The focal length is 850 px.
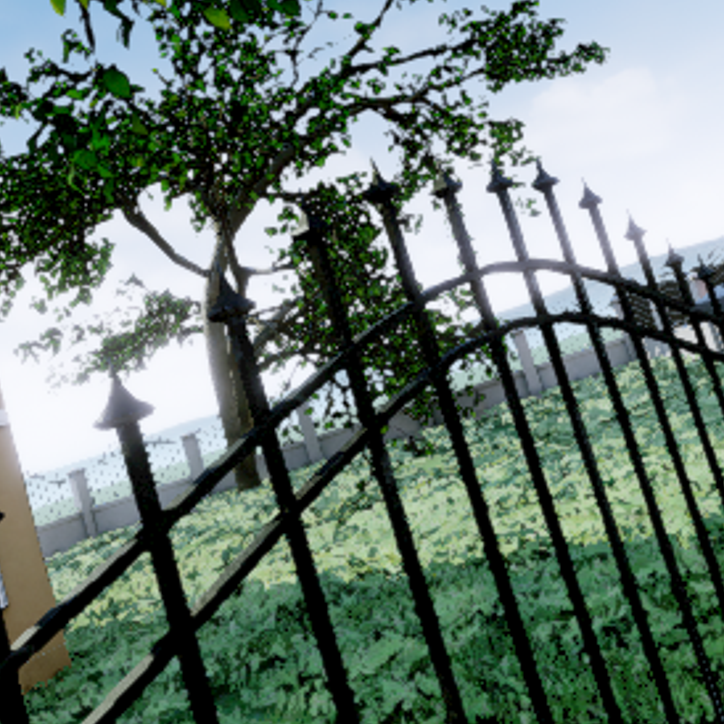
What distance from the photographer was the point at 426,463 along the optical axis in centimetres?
2059

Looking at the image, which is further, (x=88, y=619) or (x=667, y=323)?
(x=88, y=619)

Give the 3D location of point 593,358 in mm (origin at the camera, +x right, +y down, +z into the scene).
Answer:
(7930, -234, 28198)

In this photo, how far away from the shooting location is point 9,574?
36.8 feet

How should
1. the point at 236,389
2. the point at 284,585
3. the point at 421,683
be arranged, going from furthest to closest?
the point at 236,389 > the point at 284,585 > the point at 421,683

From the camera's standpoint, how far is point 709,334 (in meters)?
21.5

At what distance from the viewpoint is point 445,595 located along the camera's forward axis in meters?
8.74

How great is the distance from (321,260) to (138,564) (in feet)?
59.7

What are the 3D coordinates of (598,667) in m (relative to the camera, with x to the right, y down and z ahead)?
(0.51, 0.63, 1.83)

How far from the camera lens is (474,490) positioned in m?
1.68

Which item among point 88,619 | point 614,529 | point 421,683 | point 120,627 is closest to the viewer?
point 614,529

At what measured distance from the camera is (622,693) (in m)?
5.35

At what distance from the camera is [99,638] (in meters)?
12.5

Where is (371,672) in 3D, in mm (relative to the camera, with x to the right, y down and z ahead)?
(128, 2537, 7499)

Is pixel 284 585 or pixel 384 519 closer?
pixel 284 585

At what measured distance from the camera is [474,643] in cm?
730

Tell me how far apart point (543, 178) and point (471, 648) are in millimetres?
5563

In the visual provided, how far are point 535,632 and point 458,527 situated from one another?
4.95 m

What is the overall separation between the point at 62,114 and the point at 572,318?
2.38m

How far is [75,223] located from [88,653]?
1621 cm

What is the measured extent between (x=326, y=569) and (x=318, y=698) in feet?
17.0

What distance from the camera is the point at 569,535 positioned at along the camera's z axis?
9.69m
